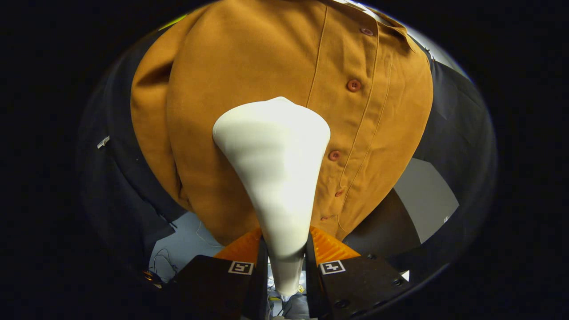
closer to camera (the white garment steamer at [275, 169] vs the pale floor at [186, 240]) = white garment steamer
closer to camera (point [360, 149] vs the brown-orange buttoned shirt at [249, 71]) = brown-orange buttoned shirt at [249, 71]
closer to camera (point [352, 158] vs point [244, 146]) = point [244, 146]
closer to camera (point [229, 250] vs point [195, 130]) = point [229, 250]
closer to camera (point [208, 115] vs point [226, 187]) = point [208, 115]
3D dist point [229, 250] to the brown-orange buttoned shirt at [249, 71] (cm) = 15.8
